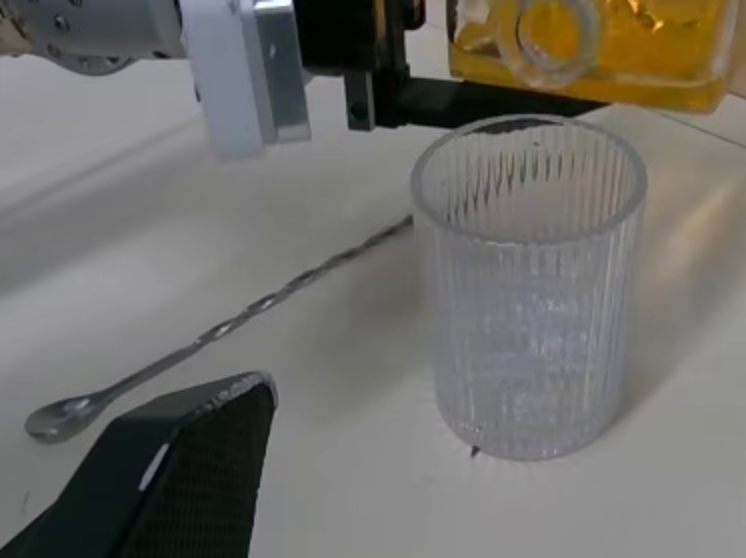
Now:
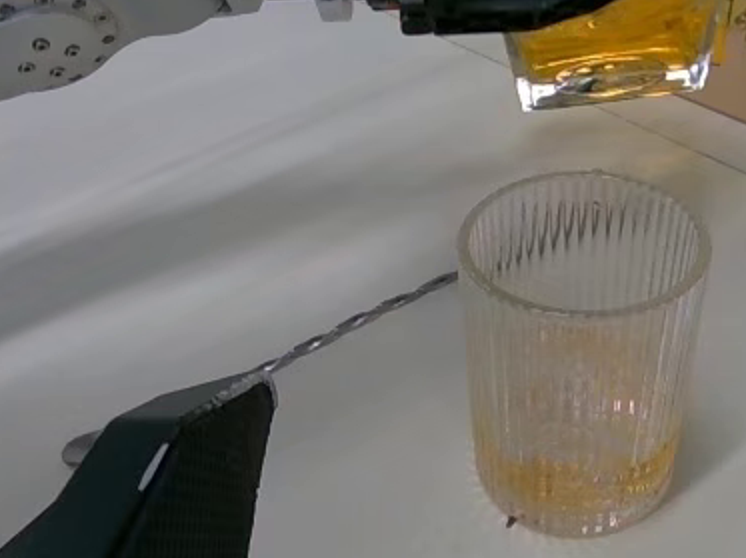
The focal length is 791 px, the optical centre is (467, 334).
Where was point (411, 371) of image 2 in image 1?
[365, 321]
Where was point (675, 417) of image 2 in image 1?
[621, 339]
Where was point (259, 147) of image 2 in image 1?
[188, 114]
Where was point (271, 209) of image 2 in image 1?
[208, 175]
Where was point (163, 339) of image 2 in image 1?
[114, 308]
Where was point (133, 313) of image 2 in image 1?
[79, 285]
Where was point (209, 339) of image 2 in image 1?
[161, 305]
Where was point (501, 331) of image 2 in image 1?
[458, 266]
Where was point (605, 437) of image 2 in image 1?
[559, 360]
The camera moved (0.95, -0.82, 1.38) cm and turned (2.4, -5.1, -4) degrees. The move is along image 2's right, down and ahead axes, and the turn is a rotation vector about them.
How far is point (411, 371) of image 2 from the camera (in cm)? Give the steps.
Match in image 1: (365, 321)
Lens distortion: small
Corrected for the turn = (365, 321) rotated by (-2.4, 5.1, 4) degrees = (436, 350)
Parallax in x = 436 - 411 = 25 px
Pixels from centre = 436 - 467 = -31 px
Depth = (focal length * move right - pixels from centre * move ahead) / parallax = (791 * 0.95 - (-31) * 1.38) / 25 = (751.45 - (-42.78)) / 25 = 794.23 / 25 = 31.8 cm
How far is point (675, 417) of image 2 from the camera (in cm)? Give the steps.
Match in image 1: (621, 339)
Lens distortion: small
Corrected for the turn = (621, 339) rotated by (-2.4, 5.1, 4) degrees = (694, 386)
Parallax in y = 386 - 417 = -31 px
Pixels from centre = 386 - 334 = 52 px
Depth = (focal length * move down - pixels from centre * move ahead) / parallax = (791 * (-0.82) - 52 * 1.38) / (-31) = (-648.62 - 71.76) / (-31) = -720.38 / (-31) = 23.2 cm
